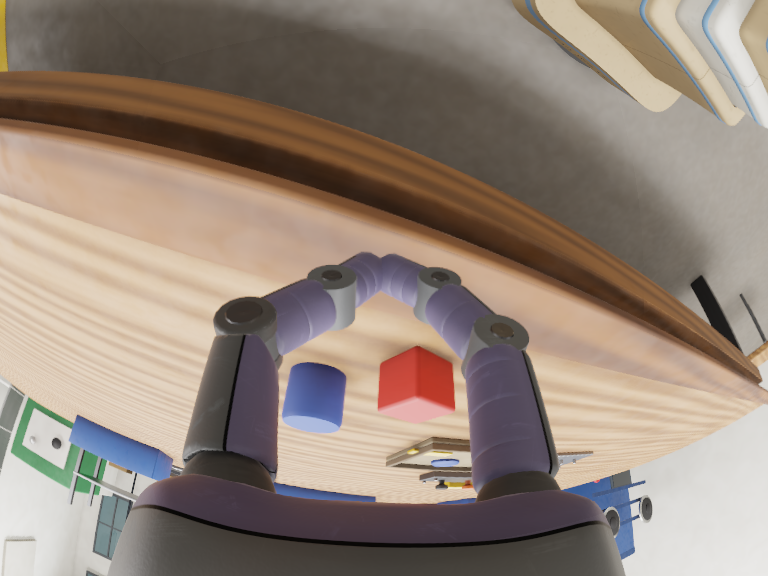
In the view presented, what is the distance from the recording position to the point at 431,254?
17.4cm

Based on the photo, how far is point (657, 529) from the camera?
252.9 centimetres

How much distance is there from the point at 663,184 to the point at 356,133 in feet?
4.321

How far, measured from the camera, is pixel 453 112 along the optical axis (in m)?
0.866

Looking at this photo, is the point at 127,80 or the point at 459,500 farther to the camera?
the point at 459,500

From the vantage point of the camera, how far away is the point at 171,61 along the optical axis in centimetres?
70.7

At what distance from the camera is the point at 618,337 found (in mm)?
233

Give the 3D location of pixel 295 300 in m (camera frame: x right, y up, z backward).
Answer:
(-0.027, -0.004, -0.098)

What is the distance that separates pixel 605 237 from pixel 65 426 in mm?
5071

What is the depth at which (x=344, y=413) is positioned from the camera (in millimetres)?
423

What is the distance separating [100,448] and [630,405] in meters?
2.005

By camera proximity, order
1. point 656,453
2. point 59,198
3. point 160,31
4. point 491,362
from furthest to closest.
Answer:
point 656,453, point 160,31, point 59,198, point 491,362

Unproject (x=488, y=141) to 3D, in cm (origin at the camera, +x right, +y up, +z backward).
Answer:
(32.6, 45.7, -92.8)

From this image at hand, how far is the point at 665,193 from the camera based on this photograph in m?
0.959

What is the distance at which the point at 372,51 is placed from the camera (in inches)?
29.03

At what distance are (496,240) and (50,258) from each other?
1.493 ft

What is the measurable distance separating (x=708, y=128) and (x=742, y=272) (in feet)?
4.232

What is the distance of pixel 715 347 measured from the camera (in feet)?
1.591

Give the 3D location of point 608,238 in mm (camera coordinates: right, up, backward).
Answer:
(955, 210, -1174)

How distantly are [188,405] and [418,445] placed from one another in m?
0.411

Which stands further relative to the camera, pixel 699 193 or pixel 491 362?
pixel 699 193

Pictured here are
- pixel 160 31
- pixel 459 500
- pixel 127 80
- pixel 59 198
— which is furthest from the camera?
pixel 459 500
